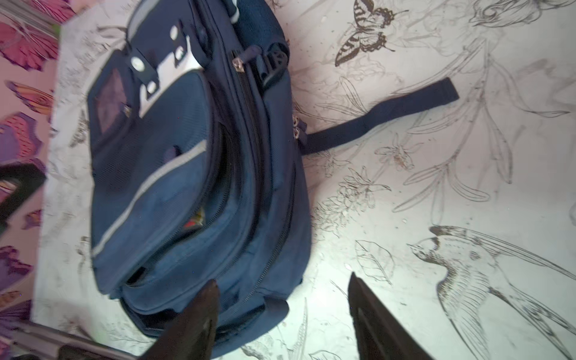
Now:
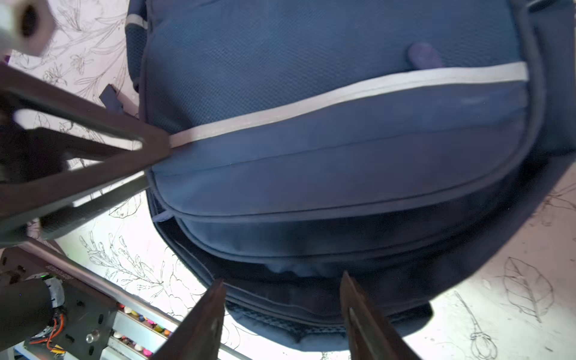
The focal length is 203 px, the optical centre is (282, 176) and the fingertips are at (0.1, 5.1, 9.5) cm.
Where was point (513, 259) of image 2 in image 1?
[358, 241]
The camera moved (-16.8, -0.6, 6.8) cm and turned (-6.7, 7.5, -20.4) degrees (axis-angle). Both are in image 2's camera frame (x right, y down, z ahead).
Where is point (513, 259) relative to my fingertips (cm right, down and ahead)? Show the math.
In image 1: (358, 241)
Lens distortion: small
Without the rotation = (358, 241) rotated by (6.7, -7.5, 20.4) degrees = (306, 231)
Parallax in x = 306 - 513 = -207 px
Pixels from centre = 306 - 282 = 24 px
Depth = (focal length * move right - pixels from centre * move ahead) / parallax = (203 * (-16.8) - 24 * 6.8) / (-207) = (-3410.4 - 163.2) / (-207) = -3573.6 / (-207) = 17.3 cm
Right of the camera ≈ 19.7 cm
Down from the camera ≈ 6.6 cm
From the fingertips = (right, down, depth) - fingertips = (19.7, 6.6, 17.3) - (0.1, 5.1, 9.5) = (19.6, 1.5, 7.8) cm
Between the fingers? no
